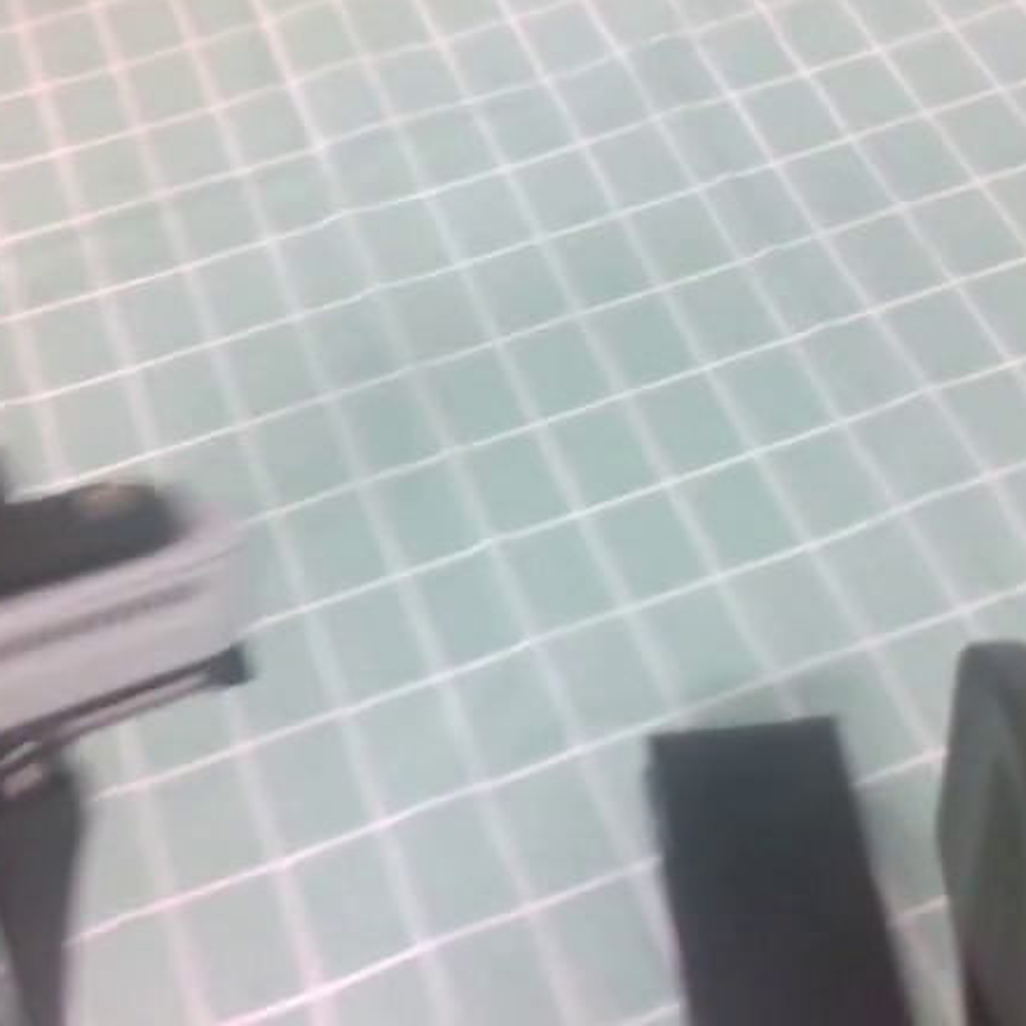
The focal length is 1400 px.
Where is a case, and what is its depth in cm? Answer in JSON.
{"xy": [764, 863], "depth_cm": 46.6}
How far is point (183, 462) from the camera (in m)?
0.608
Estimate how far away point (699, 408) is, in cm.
61.3
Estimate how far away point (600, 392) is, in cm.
61.9
